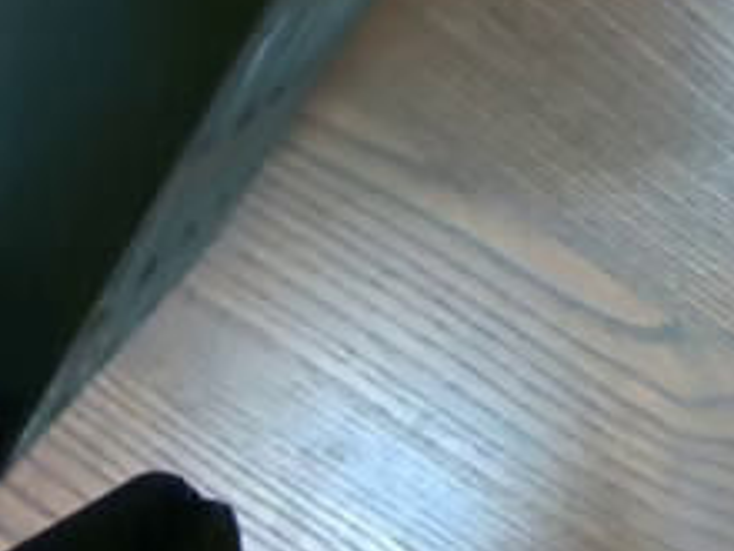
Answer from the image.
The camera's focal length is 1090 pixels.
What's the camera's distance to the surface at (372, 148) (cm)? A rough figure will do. 35
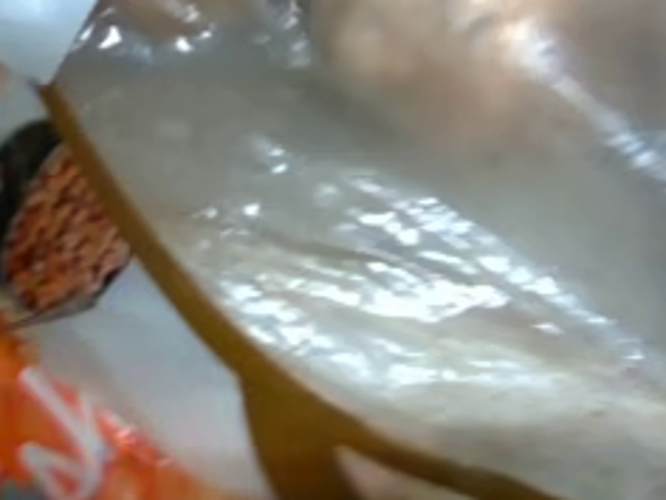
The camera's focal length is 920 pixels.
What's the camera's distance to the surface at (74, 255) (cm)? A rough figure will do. 7
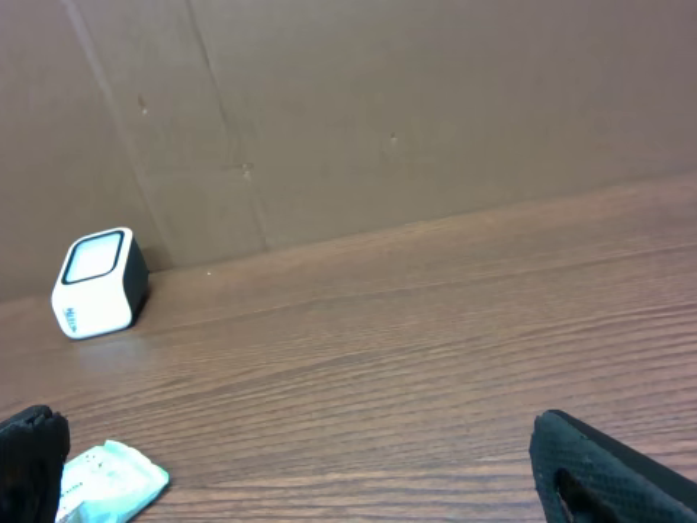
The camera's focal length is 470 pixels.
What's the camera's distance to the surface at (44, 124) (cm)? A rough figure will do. 59
